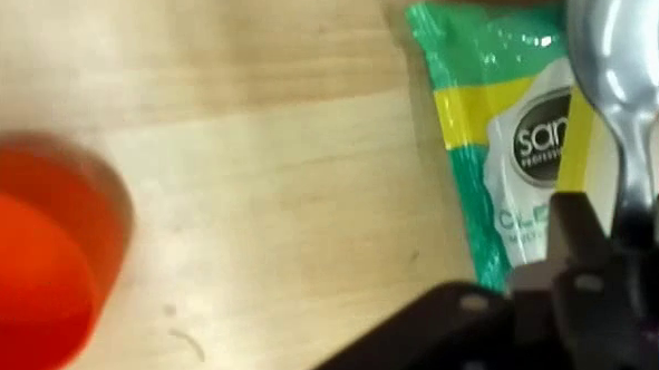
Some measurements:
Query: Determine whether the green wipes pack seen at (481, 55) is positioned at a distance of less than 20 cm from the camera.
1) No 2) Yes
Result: 1)
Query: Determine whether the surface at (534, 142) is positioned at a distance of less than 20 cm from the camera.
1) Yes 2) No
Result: 2)
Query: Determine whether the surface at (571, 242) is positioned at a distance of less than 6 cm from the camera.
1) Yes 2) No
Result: 2)
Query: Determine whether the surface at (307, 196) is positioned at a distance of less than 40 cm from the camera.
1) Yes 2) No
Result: 1)
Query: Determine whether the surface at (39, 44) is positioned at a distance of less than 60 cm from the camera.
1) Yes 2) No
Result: 1)
